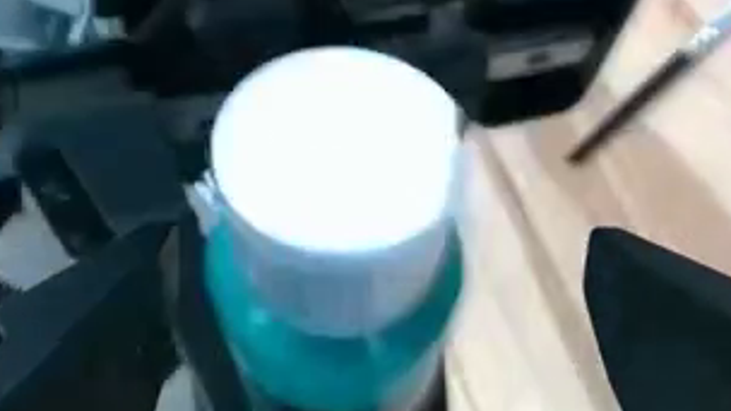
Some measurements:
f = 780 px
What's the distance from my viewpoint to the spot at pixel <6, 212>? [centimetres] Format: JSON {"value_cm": 18.1}
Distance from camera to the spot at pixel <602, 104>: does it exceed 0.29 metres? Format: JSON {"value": true}
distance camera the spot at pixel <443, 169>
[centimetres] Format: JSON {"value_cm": 8.2}
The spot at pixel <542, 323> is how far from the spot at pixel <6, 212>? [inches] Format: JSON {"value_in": 12.3}
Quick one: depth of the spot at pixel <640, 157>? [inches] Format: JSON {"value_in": 16.0}
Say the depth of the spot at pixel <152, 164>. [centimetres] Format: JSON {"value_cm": 14.7}
